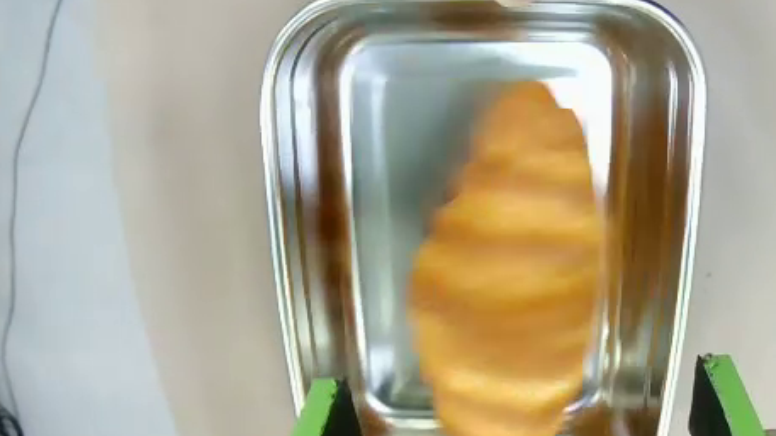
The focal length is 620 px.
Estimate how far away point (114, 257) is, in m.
1.18
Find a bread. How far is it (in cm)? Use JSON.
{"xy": [510, 257], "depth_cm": 17.4}
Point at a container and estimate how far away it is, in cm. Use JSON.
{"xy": [381, 75], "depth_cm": 22.1}
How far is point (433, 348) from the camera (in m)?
0.18
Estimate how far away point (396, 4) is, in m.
0.17
